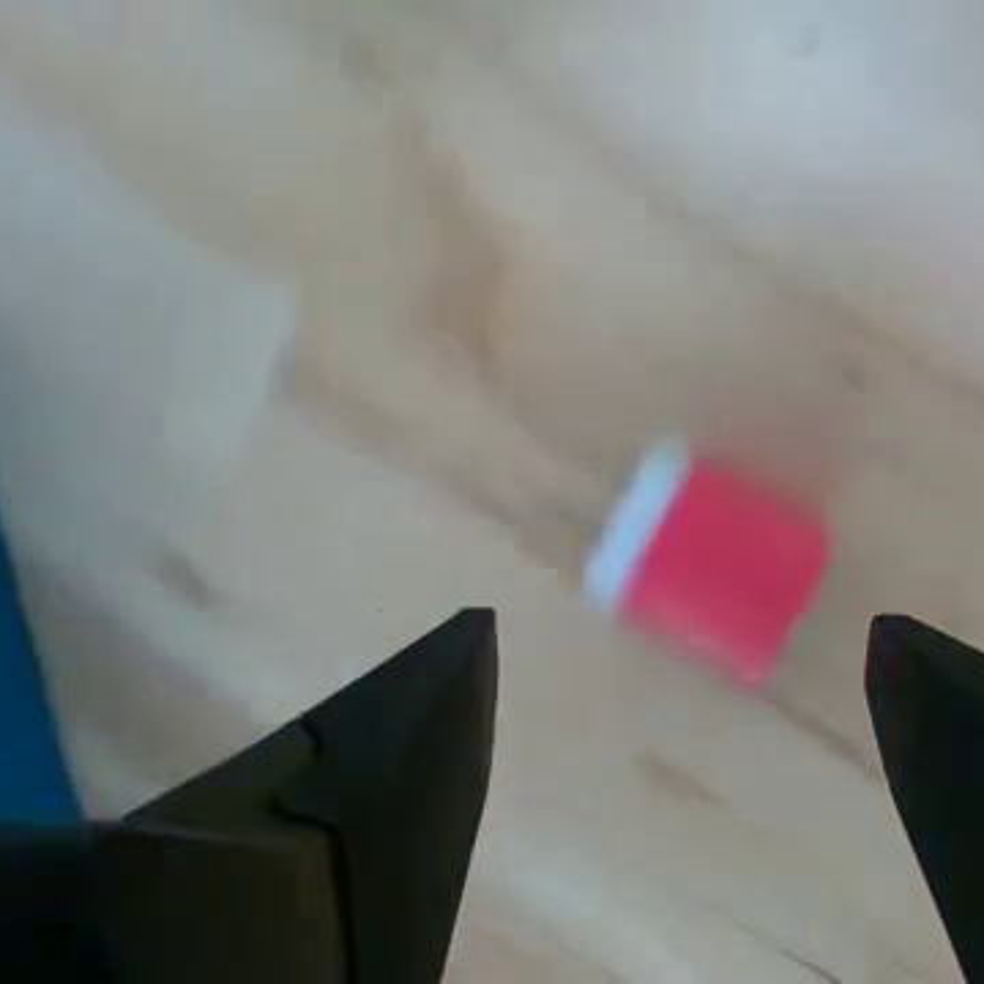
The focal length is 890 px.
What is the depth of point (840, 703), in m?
0.177
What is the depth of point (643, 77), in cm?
16.1
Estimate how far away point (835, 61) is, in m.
0.153
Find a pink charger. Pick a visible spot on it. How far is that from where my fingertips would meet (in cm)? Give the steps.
Where the fingertips would meet: at (686, 648), depth ~ 10.9 cm
Pink charger: at (706, 561), depth ~ 14.4 cm
Forward = object depth - fingertip depth = 14.4 - 10.9 = 3.5 cm
Right of the fingertips ~ 0.7 cm
Down from the fingertips ~ -0.8 cm
Straight-line distance = sqrt(forward**2 + right**2 + down**2) = sqrt(3.5**2 + 0.7**2 + (-0.8)**2) = 3.7 cm
